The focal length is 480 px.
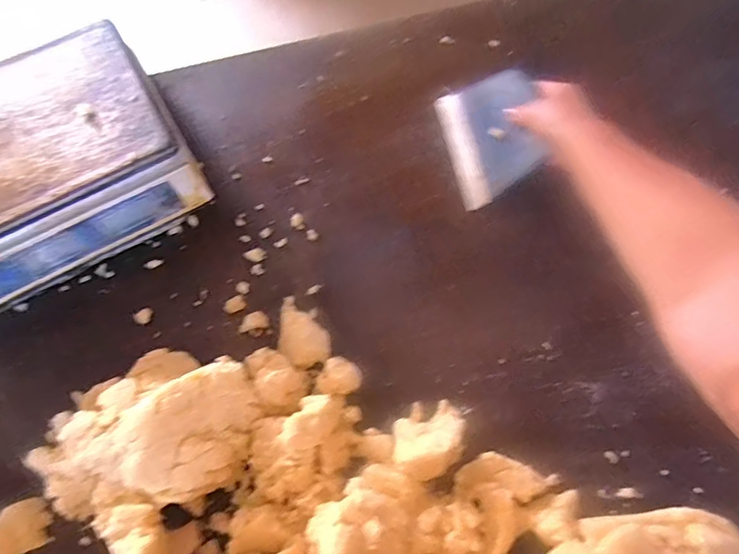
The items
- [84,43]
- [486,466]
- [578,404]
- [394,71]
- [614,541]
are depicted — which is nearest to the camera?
[614,541]

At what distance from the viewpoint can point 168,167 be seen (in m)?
0.519

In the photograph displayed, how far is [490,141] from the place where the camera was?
1.816ft

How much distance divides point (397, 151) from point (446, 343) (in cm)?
26.1

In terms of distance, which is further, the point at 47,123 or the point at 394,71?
the point at 394,71

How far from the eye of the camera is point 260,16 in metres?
1.734

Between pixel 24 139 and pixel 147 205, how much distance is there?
13.8 cm

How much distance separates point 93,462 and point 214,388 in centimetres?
11.0

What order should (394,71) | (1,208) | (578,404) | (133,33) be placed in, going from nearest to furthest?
(578,404) < (1,208) < (394,71) < (133,33)

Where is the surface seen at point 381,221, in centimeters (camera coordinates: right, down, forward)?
(1.6, -6.6, 57.5)

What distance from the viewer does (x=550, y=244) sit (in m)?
0.515

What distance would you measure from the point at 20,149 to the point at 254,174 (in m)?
0.231

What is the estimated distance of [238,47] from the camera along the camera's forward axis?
5.257ft

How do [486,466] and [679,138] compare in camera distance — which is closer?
[486,466]

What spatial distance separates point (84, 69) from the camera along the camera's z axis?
557 millimetres

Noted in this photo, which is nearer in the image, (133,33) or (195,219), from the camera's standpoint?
(195,219)

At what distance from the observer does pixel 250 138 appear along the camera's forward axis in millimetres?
636

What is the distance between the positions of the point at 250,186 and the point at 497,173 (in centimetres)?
30.0

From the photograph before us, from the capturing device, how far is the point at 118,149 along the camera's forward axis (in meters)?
0.512

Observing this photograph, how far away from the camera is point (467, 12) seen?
2.196ft

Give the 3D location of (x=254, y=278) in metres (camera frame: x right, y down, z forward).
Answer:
(-0.127, 0.002, 0.550)

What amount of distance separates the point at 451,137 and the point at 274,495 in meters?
0.434

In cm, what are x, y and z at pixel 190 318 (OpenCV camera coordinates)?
(-19.2, 4.5, 53.7)
